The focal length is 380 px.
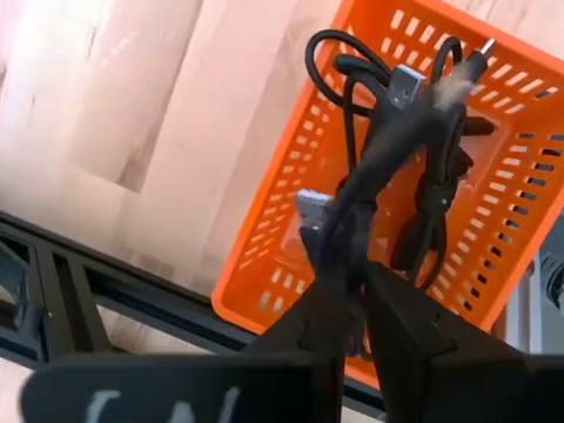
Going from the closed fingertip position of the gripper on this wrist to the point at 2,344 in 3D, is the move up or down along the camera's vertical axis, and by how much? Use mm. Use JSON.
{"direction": "down", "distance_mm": 64}

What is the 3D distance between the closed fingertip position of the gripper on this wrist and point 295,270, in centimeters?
12.6

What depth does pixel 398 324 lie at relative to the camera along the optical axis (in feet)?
0.23

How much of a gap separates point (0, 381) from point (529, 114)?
360 millimetres

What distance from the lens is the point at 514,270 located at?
0.520ft

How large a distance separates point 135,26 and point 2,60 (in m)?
0.08

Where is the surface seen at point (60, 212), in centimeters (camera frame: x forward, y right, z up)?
(24.8, -13.5, 0.0)

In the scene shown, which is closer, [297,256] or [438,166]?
[438,166]

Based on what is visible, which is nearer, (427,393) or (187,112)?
(427,393)

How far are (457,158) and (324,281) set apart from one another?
12.8cm

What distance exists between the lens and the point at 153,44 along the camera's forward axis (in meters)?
0.22

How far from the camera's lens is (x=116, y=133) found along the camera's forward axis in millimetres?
236

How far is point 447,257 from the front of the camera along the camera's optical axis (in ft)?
0.71

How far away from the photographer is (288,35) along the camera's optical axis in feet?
0.70

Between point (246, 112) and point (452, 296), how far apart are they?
15.5 cm

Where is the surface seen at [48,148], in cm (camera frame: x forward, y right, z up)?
(24.2, -13.8, 3.7)

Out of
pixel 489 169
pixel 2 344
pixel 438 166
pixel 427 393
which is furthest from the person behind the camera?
pixel 2 344

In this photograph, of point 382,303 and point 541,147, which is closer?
point 382,303

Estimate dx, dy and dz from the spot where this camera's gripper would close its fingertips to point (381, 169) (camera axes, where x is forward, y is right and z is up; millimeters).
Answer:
(-9, 4, 31)

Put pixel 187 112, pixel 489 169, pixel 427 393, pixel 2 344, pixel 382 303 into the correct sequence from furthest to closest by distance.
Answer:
pixel 2 344 > pixel 187 112 > pixel 489 169 > pixel 382 303 > pixel 427 393

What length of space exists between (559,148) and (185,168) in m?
0.20

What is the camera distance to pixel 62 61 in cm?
23.2

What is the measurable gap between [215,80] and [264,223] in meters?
0.09

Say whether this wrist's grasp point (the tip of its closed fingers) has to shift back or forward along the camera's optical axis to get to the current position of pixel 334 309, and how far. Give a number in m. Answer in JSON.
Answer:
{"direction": "back", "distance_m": 0.034}

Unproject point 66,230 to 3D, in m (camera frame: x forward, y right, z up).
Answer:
(0.250, -0.133, -0.012)

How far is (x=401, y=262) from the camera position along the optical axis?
0.20 m

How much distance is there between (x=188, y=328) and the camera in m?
0.24
